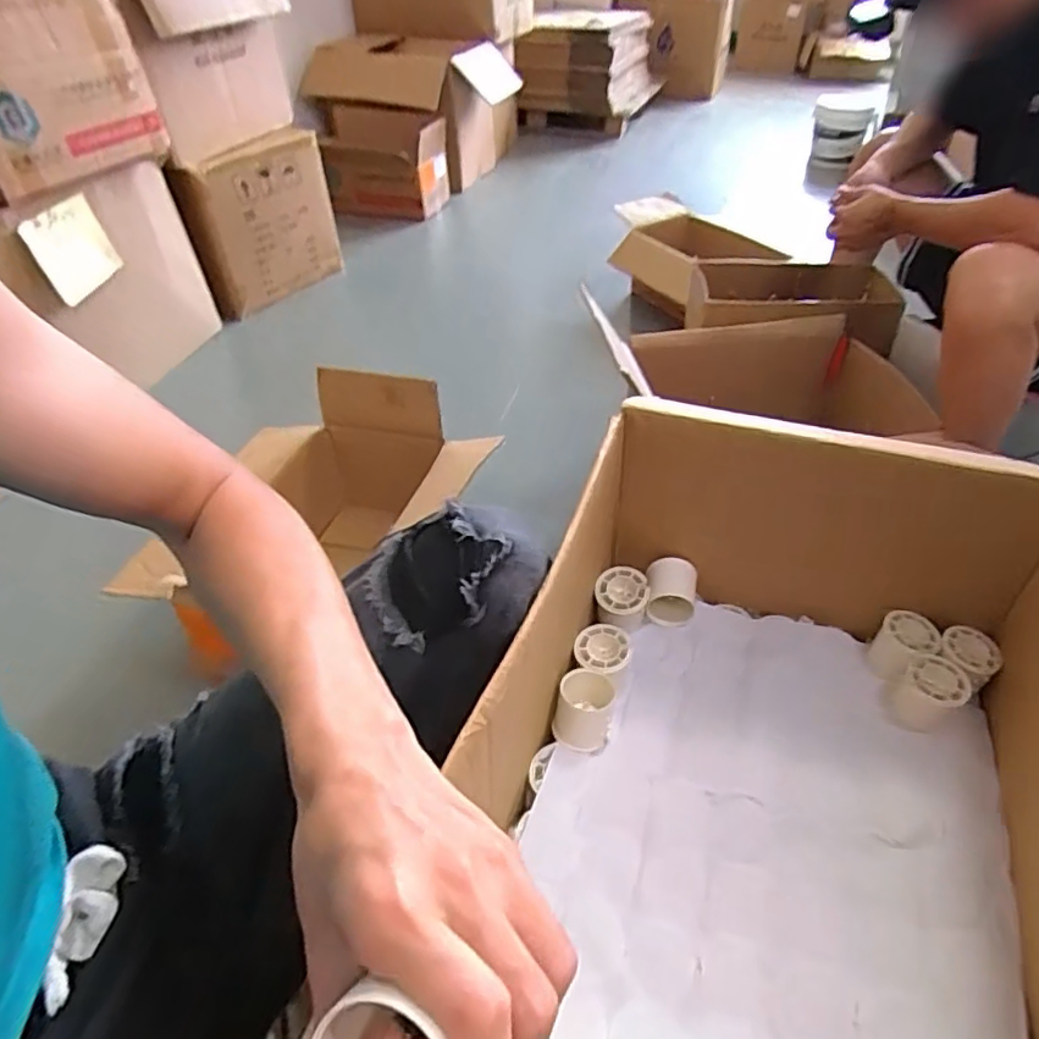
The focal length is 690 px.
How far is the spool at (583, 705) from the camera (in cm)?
62.7
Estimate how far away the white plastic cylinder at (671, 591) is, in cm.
74.2
